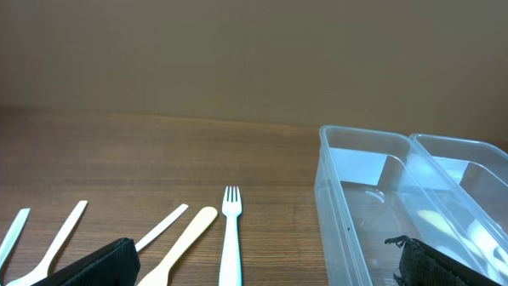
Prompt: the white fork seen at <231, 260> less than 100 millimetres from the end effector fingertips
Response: No.

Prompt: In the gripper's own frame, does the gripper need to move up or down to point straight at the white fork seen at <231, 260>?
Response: Down.

